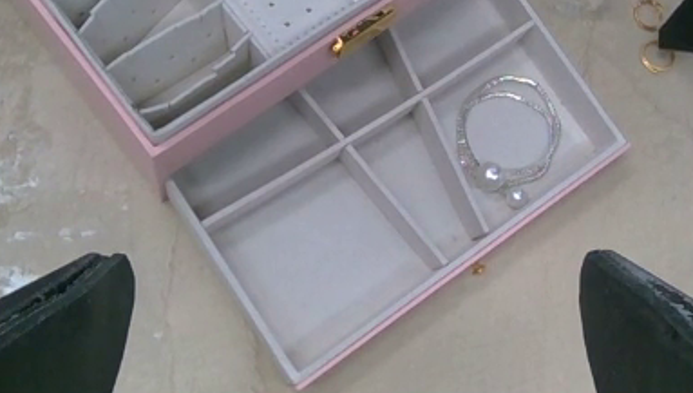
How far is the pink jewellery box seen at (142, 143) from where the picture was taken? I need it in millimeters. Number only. 323
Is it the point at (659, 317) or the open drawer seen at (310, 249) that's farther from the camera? open drawer seen at (310, 249)
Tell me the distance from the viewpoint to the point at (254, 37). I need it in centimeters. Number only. 34.4
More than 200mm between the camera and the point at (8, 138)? Yep
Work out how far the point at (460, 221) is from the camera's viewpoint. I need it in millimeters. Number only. 414
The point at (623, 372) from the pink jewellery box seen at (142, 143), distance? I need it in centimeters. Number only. 24.3
